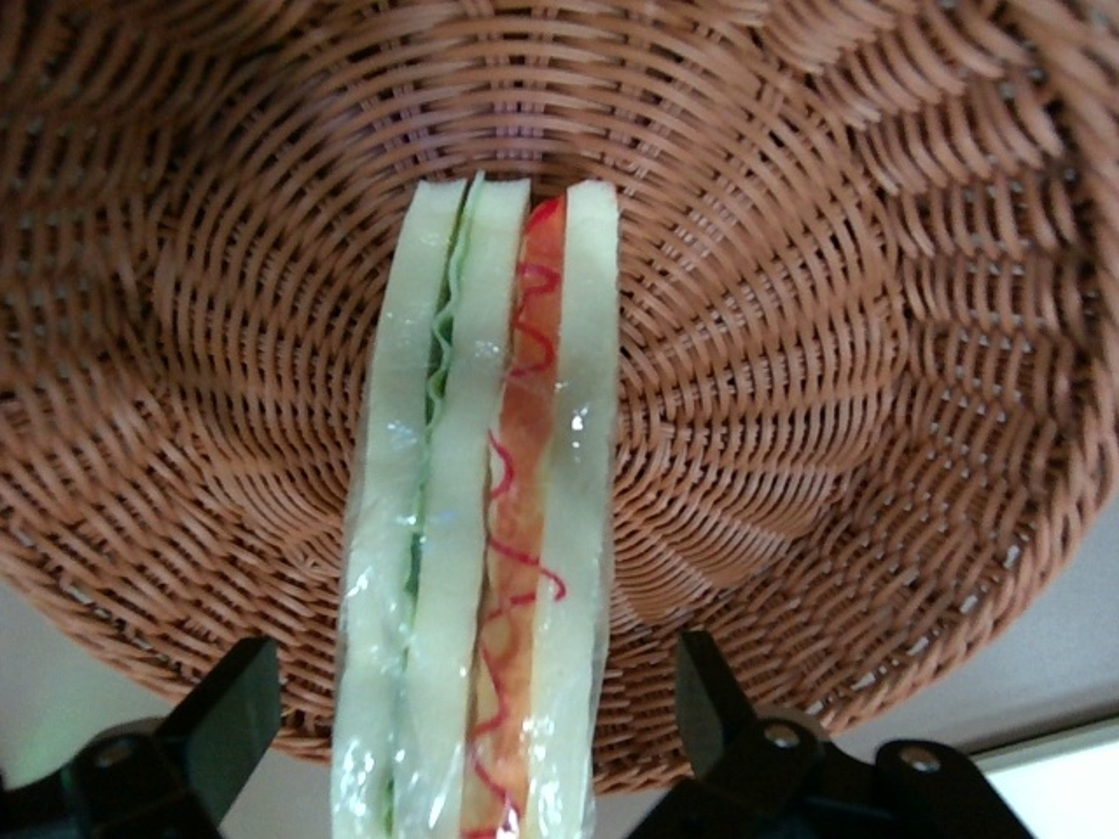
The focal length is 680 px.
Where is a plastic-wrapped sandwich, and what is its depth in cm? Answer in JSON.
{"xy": [476, 584], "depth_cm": 13.5}
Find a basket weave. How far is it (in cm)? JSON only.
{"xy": [868, 187], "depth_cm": 16.5}
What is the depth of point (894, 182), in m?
0.160
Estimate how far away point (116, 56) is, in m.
0.131
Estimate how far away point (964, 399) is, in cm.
18.3
